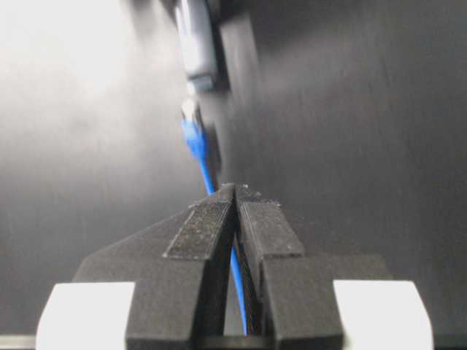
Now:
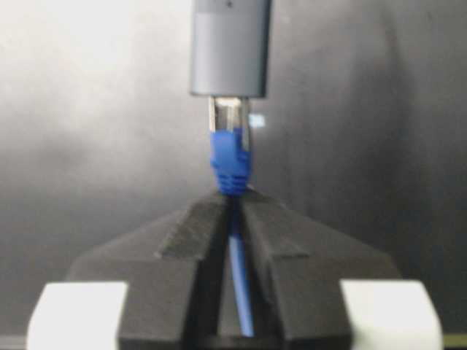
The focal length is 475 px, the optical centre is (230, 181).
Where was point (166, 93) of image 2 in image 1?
[147, 69]
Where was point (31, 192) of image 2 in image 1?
[65, 146]
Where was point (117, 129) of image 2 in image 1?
[117, 97]
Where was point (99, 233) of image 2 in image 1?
[113, 166]
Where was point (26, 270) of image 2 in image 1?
[68, 196]
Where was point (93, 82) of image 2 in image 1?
[97, 68]
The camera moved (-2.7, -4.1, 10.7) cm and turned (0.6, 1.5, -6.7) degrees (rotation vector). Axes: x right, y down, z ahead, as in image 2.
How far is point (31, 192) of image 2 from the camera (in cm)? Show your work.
In image 1: (65, 146)
Lens distortion: small
Corrected for the turn = (65, 146) rotated by (-0.6, -1.5, 6.7) degrees = (56, 131)
Shift in y = 131 − 192 = -61 px
Pixels from centre = 131 − 181 = -50 px
Depth = (focal length × move down − pixels from centre × move ahead) ÷ shift = (475 × (-4.1) − (-50) × 10.7) ÷ (-61) = (-1947.5 − (-535)) ÷ (-61) = -1412.5 ÷ (-61) = 23.2 cm
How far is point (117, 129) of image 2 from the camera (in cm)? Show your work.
In image 1: (117, 97)
Lens distortion: small
Corrected for the turn = (117, 97) rotated by (-0.6, -1.5, 6.7) degrees = (114, 88)
Shift in y = 88 − 129 = -41 px
Pixels from centre = 88 − 181 = -93 px
Depth = (focal length × move down − pixels from centre × move ahead) ÷ shift = (475 × (-4.1) − (-93) × 10.7) ÷ (-41) = (-1947.5 − (-995.1)) ÷ (-41) = -952.4 ÷ (-41) = 23.2 cm
